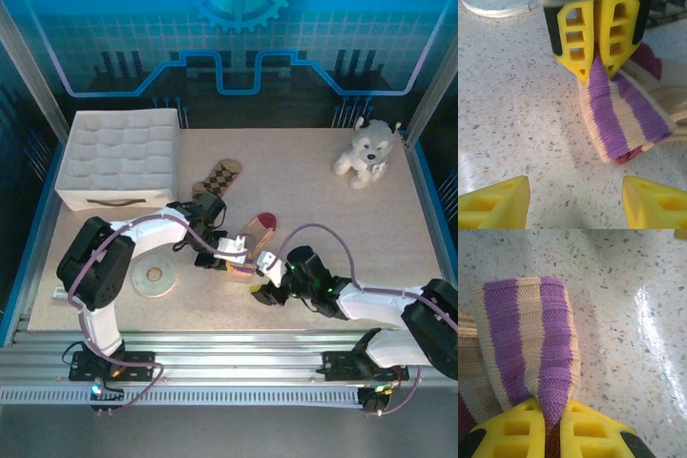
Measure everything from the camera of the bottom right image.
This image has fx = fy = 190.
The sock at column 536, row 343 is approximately forty-four millimetres in width.
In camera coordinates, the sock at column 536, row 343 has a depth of eighty-eight millimetres.
